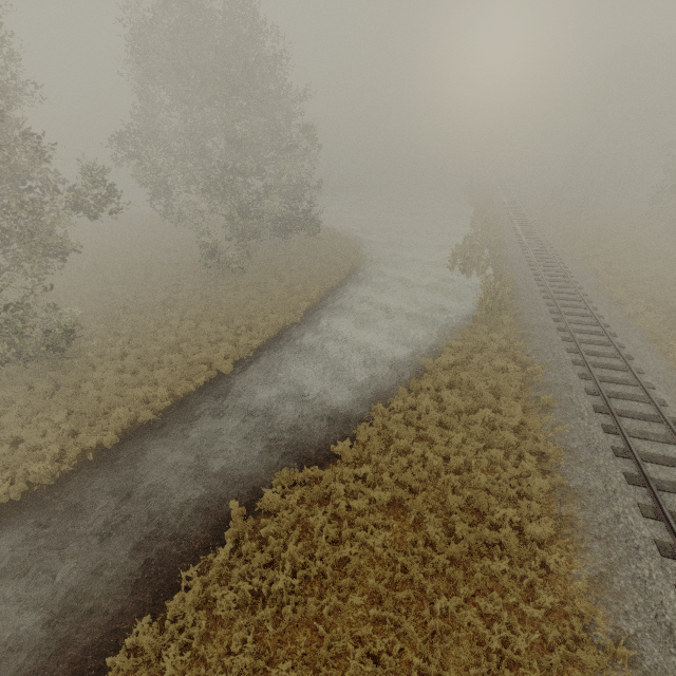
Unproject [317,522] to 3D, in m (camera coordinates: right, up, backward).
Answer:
(-0.58, -5.16, -9.47)

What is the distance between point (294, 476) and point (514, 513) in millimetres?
6237

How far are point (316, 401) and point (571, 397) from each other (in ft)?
32.4

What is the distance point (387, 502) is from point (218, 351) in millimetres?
11385

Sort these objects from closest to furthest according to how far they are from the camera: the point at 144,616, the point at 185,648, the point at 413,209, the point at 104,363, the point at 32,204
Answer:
1. the point at 185,648
2. the point at 144,616
3. the point at 32,204
4. the point at 104,363
5. the point at 413,209

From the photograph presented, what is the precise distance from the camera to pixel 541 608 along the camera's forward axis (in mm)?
7289

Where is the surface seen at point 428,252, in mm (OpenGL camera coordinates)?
(8341, 7853, -31219)

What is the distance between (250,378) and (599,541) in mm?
13155

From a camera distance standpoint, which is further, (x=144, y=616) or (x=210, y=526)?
(x=210, y=526)

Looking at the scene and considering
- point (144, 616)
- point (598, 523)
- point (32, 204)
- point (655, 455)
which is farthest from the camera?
point (32, 204)

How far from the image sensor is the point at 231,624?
7.66 meters

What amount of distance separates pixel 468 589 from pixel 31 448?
15.1 metres

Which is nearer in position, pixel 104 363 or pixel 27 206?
pixel 27 206

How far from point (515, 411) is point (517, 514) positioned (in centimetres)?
420

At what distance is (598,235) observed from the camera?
32.3 m

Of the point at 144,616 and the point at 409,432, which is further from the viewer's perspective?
the point at 409,432

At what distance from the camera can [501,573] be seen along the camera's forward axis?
8266 millimetres

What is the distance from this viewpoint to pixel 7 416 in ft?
43.1

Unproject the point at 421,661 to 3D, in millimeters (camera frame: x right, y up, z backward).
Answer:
(1743, -6720, -7016)

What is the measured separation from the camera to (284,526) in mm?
9312

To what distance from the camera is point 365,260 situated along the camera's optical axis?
29547 mm
